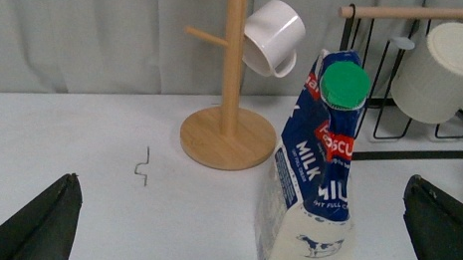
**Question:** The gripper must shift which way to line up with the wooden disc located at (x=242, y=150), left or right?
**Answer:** Right, that's it.

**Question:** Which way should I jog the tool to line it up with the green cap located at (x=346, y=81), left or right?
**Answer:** That's right.

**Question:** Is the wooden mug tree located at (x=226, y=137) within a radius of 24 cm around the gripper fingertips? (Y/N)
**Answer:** N

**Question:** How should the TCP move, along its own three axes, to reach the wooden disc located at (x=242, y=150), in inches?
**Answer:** In the gripper frame, the offset from the fingertips to the wooden disc located at (x=242, y=150) is 1.8 in right, 9.4 in down and 12.4 in forward.

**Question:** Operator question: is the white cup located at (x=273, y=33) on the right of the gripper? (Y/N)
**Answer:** Y

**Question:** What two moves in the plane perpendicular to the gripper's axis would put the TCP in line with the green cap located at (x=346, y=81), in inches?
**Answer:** To center the green cap located at (x=346, y=81) on the tool axis, the gripper moves 3.4 in right and 2.1 in down.

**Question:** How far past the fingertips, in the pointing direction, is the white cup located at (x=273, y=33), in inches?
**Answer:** 13.8 in in the pointing direction.

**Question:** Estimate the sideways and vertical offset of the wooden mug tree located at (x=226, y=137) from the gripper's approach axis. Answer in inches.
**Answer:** Move the gripper 1.1 in right and 9.3 in down.

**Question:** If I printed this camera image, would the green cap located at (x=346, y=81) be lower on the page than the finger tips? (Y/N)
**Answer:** N.

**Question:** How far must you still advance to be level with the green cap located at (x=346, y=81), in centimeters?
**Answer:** Looks like 15.1 cm.

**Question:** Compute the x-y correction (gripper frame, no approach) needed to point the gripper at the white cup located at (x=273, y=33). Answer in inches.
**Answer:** To center the white cup located at (x=273, y=33) on the tool axis, the gripper moves 3.0 in right and 3.8 in down.

